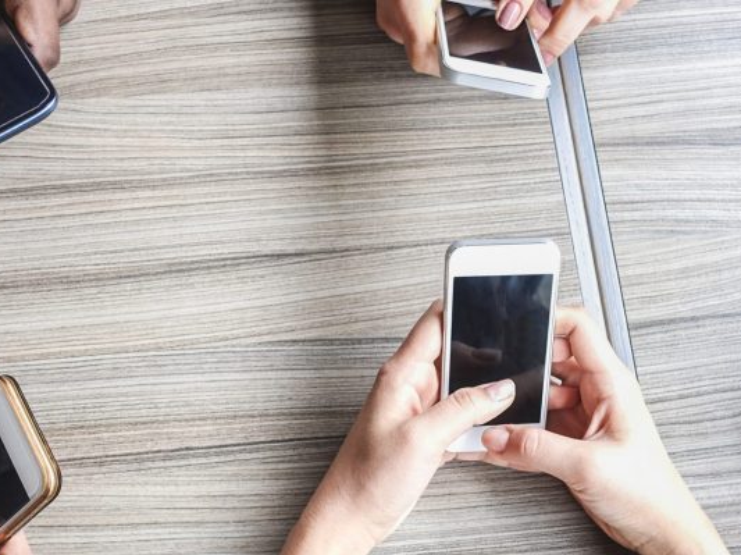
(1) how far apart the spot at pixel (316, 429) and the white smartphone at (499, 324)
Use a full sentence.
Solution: The white smartphone at (499, 324) lies at a distance from the spot at pixel (316, 429) of about 119 mm.
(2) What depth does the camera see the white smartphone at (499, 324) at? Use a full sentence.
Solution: Looking through the camera, the white smartphone at (499, 324) is about 728 mm away.
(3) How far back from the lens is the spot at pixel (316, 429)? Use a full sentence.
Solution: From where the picture was taken, the spot at pixel (316, 429) is about 742 mm away.
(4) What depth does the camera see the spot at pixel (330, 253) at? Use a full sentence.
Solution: Relative to the camera, the spot at pixel (330, 253) sits at a depth of 781 mm.
